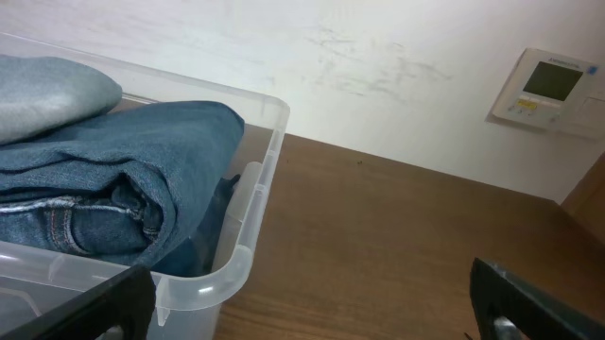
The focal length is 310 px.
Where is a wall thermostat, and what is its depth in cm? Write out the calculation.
Location: (547, 90)
Edge pixels: (507, 79), (583, 100)
Apparent size = √((583 − 507)² + (100 − 79)²) = 79 px
Physical size ≈ 14.4 cm
Depth = focal length × physical size ÷ apparent size = 310 × 14.4 ÷ 79 = 56.5 cm
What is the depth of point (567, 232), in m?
0.549
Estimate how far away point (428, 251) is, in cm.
40.5
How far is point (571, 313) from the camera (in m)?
0.062
